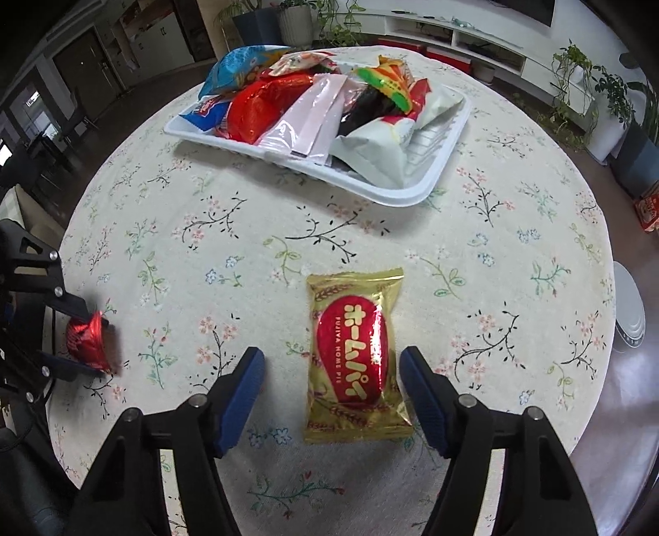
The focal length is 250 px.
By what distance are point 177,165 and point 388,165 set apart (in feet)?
0.690

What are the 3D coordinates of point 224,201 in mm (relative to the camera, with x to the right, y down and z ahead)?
(-80, -64, 172)

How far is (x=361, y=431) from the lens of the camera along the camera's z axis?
0.102 metres

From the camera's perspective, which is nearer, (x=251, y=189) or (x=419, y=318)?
(x=419, y=318)

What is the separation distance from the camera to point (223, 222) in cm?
16.5

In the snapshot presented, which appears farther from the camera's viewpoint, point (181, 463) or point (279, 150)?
point (279, 150)

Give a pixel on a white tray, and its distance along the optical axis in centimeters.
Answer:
(396, 194), 12.3 centimeters

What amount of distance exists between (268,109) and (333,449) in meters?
0.243

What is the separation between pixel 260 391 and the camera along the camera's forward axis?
0.120m

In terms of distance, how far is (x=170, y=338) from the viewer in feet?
0.441

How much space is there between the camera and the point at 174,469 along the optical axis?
10.0cm

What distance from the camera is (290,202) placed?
0.165 m

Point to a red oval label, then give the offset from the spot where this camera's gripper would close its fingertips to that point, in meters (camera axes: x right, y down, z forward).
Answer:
(354,355), offset (0.010, -0.007, -0.022)

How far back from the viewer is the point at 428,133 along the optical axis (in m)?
0.186

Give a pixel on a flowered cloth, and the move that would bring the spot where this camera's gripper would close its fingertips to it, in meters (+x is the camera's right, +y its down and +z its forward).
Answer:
(247, 231), offset (-0.056, -0.073, 0.030)

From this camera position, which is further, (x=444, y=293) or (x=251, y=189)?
(x=251, y=189)

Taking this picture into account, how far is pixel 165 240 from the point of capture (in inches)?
6.49

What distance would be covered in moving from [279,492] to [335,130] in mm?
219

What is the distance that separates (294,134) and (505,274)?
6.37 inches

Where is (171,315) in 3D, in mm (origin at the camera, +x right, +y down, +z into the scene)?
(-103, 19, 140)
